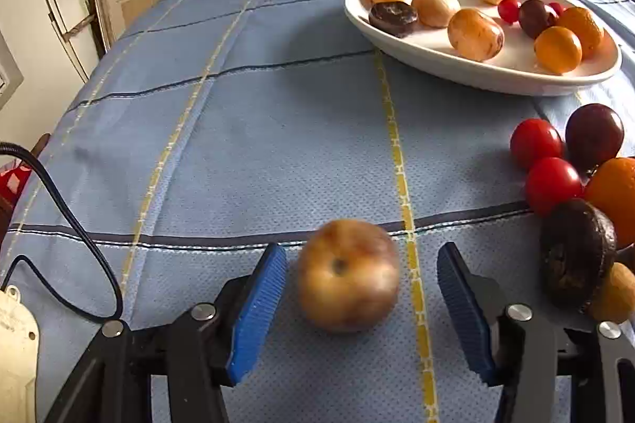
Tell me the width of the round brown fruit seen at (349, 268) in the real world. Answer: 37 millimetres
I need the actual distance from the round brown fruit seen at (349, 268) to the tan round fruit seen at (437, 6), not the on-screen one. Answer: 238 millimetres
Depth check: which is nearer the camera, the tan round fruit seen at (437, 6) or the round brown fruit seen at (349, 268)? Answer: The round brown fruit
